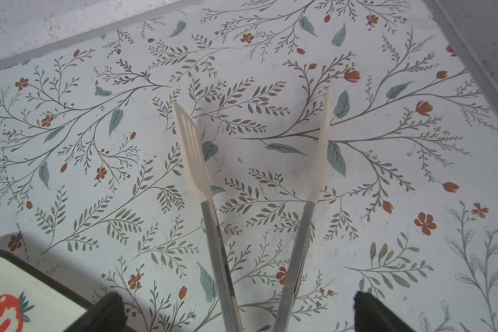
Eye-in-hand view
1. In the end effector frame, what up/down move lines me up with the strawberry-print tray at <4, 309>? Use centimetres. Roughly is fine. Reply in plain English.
For the arm to point straight at the strawberry-print tray at <4, 309>, its up/down shift in the gripper's own frame is 13cm down.
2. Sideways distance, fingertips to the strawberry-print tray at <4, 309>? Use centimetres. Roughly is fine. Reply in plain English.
The lateral shift required before the jaws line up with the strawberry-print tray at <4, 309> is 22cm left.
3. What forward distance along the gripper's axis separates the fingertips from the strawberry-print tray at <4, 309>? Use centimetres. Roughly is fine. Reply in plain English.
Measured along the approach axis, the fingertips are short of the strawberry-print tray at <4, 309> by 9cm.
